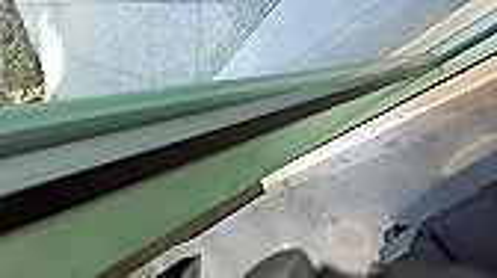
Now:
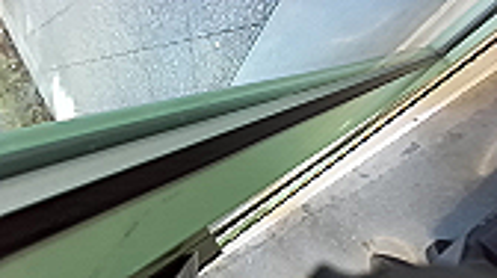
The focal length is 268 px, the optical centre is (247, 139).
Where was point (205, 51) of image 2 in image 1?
[214, 16]
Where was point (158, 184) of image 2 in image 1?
moved
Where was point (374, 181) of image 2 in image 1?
[352, 167]
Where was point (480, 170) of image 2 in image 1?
[445, 170]
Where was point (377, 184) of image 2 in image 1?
[354, 171]
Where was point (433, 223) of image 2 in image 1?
[395, 210]
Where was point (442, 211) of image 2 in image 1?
[405, 201]
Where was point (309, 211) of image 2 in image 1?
[288, 186]
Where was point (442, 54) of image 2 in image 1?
[439, 63]
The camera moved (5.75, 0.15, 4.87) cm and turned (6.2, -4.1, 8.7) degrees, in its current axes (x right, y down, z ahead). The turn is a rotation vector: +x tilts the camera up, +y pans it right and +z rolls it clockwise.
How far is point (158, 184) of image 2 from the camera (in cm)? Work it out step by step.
In image 1: it moved, so can't triangulate
Estimated depth ≈ 13.8 cm
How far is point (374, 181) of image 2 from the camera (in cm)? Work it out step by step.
In image 1: (352, 167)
Lens distortion: small
Without the rotation = (352, 167) rotated by (-6.2, 4.1, -8.7) degrees = (382, 179)
Disparity in x = 382 - 374 = 8 px, too small to triangulate
Estimated depth ≈ 100.9 cm
